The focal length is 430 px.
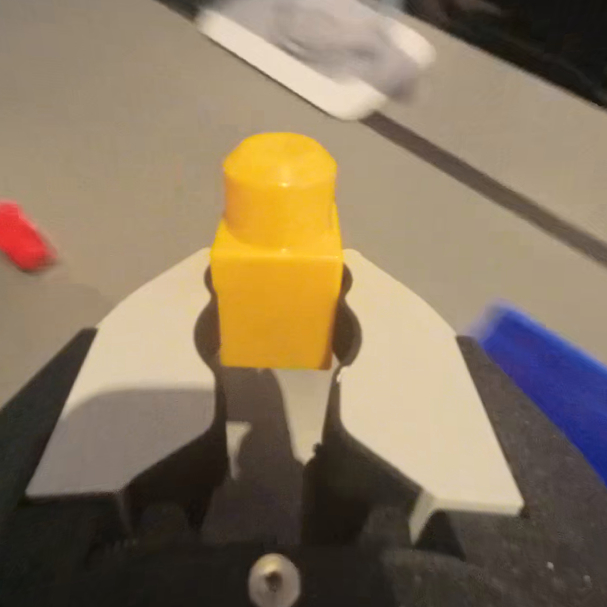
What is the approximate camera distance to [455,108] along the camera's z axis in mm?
453

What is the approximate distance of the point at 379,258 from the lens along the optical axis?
377mm

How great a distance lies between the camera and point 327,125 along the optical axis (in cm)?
43.4

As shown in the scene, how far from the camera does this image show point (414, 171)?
0.417 metres

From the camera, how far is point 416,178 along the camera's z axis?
413 mm

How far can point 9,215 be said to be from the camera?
0.332 meters

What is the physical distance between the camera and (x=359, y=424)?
0.074m

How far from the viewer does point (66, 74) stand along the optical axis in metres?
0.442

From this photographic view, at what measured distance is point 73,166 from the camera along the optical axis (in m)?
0.395

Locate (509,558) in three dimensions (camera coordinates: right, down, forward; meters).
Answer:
(0.026, 0.032, 0.059)

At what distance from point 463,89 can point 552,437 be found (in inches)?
19.06

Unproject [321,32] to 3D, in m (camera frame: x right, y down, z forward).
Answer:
(0.019, -0.309, 0.474)

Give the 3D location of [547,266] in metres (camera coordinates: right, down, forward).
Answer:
(0.208, -0.035, 0.384)

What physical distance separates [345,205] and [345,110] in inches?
4.60
